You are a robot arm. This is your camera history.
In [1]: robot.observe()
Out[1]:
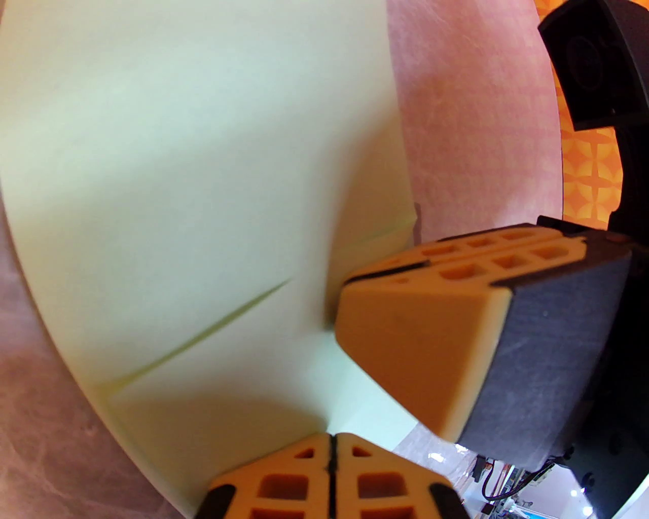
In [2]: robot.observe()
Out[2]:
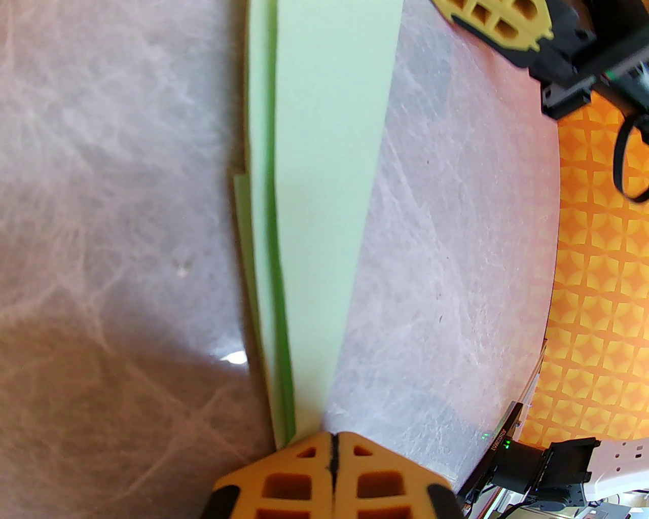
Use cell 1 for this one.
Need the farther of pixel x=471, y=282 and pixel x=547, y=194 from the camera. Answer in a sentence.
Comparing pixel x=547, y=194 and pixel x=471, y=282, the more distant object is pixel x=547, y=194.
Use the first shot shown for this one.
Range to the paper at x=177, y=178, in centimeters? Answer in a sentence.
The image puts the paper at x=177, y=178 at a depth of 5.2 cm.
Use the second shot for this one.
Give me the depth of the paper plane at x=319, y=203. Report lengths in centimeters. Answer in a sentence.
Relative to the camera, the paper plane at x=319, y=203 sits at a depth of 7.4 cm.
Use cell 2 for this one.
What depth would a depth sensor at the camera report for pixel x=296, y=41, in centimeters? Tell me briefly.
The z-distance from the camera to pixel x=296, y=41 is 6.0 cm.
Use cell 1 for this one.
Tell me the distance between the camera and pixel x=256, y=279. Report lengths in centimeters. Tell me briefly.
Pixel x=256, y=279 has a depth from the camera of 6.7 cm.
